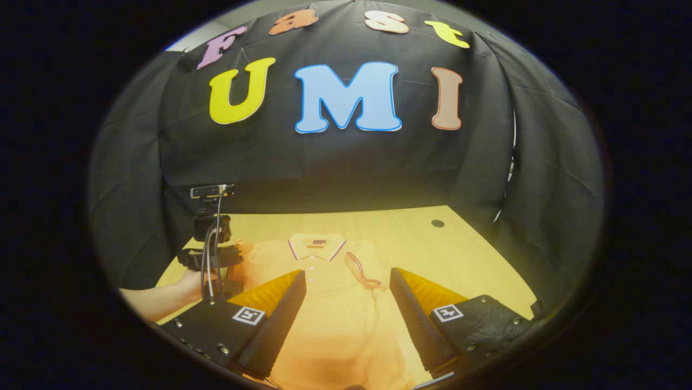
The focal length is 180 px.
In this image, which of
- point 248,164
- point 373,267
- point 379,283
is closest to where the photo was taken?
point 379,283

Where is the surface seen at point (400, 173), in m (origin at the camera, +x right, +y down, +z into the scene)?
(0.202, -0.113, 0.616)

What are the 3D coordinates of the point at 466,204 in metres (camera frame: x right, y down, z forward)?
(0.561, 0.023, 0.664)

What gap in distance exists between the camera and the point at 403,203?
699 millimetres

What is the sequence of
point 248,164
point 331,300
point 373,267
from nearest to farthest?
point 331,300, point 373,267, point 248,164

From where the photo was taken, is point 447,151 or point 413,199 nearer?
point 447,151

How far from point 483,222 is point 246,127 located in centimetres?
111.5

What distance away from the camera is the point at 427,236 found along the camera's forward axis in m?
0.529

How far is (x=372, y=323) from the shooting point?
0.857ft

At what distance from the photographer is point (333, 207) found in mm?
676

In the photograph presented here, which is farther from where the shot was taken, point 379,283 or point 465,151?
point 465,151

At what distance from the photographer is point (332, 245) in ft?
1.634

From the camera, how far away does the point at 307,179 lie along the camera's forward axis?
1.978 feet

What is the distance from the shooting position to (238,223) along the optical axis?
0.584 metres

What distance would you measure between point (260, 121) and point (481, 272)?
2.924 feet

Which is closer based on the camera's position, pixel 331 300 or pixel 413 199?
pixel 331 300

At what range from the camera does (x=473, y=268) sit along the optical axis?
364 millimetres

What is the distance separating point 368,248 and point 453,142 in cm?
56.1

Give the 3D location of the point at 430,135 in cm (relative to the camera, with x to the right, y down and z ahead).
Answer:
(30.6, -26.6, 53.9)

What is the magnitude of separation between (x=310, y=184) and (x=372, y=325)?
1.739 feet

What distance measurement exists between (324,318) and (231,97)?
80.7 cm

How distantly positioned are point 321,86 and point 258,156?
35.1cm

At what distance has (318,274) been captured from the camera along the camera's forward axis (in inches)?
15.45
